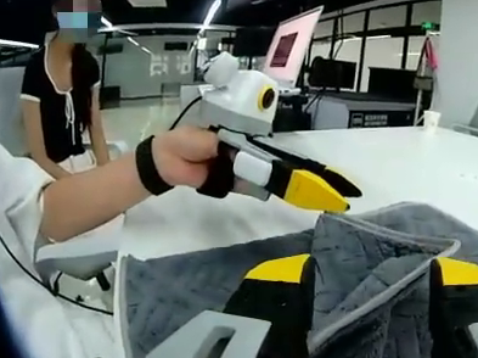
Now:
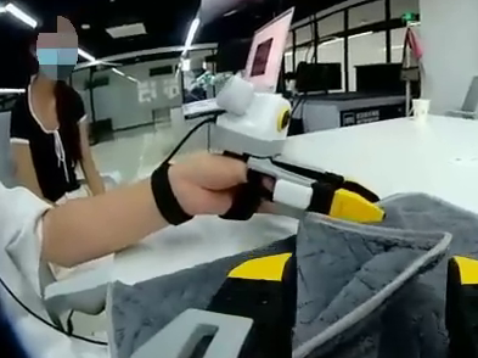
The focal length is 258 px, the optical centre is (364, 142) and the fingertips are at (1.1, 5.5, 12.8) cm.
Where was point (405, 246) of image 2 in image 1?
[416, 250]
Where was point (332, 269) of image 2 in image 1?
[347, 265]
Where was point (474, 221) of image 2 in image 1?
[473, 236]
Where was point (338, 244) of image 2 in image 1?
[353, 241]
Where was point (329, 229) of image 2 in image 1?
[346, 227]
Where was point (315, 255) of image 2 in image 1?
[331, 250]
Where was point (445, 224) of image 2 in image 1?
[447, 236]
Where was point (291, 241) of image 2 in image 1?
[307, 236]
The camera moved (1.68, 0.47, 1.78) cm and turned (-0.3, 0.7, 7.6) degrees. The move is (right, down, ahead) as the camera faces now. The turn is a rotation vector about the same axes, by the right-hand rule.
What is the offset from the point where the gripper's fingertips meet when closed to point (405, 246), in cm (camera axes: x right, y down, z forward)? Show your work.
Match in image 1: (416, 250)
Lens distortion: too large to triangulate
Depth ~ 15.9 cm
Right of the camera ~ 2.7 cm
Down from the camera ~ 6.9 cm
From the fingertips = (right, down, depth) - fingertips = (2.7, 6.9, 15.9) - (1.1, 5.5, 12.8) = (1.6, 1.4, 3.1) cm
If I closed now, would that point be between the fingertips? no
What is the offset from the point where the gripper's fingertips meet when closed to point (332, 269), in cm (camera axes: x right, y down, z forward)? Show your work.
Match in image 1: (347, 265)
Lens distortion: too large to triangulate
Depth ~ 16.8 cm
Right of the camera ~ -2.3 cm
Down from the camera ~ 9.1 cm
From the fingertips = (right, down, depth) - fingertips = (-2.3, 9.1, 16.8) - (1.1, 5.5, 12.8) = (-3.4, 3.6, 4.0) cm
If I closed now, would that point be between the fingertips? no
